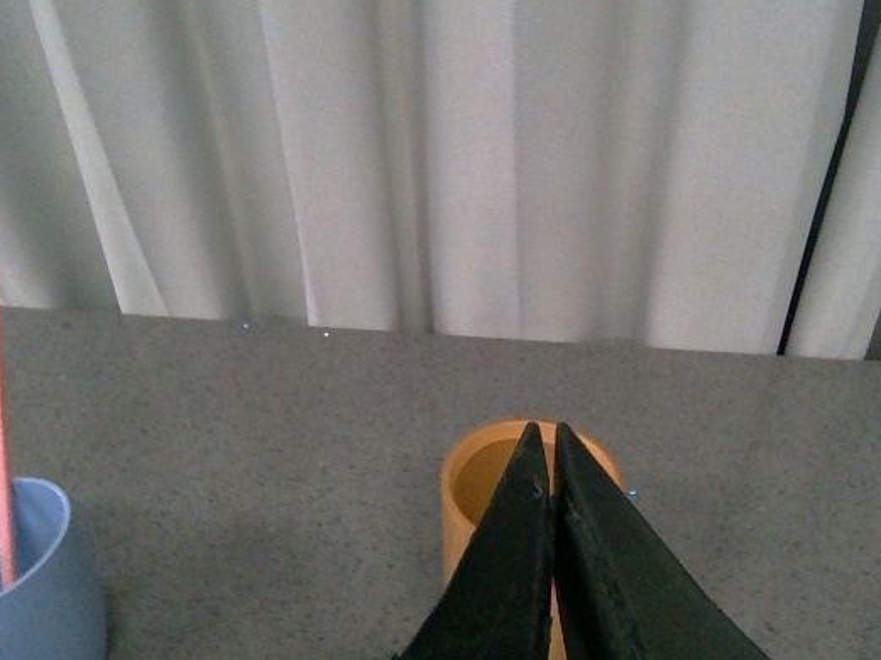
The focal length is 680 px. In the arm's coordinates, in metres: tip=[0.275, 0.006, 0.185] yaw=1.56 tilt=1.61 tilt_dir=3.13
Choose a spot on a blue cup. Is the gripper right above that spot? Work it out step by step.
Blue cup: at (31, 633)
Where the gripper would land: below the image
Offset right in the image ≈ -0.216 m
Offset up in the image ≈ 0.116 m
Image right, in the arm's axes = (cos(yaw), sin(yaw)) = (cos(1.56), sin(1.56)) = (0.011, 1.000)
Image up, in the arm's axes = (-sin(yaw), cos(yaw)) = (-1.000, 0.011)
Move = offset right × image right + offset up × image up = -0.216 × (0.011, 1.000) + 0.116 × (-1.000, 0.011) = (-0.118, -0.215) m
New position = tip + move = (0.275, 0.006) + (-0.118, -0.215) = (0.157, -0.209) m
Distance to move = √((-0.118)² + (-0.215)²) = 0.245 m
Lined up (within 0.02 m)? 0.245 ≥ 0.02, so no
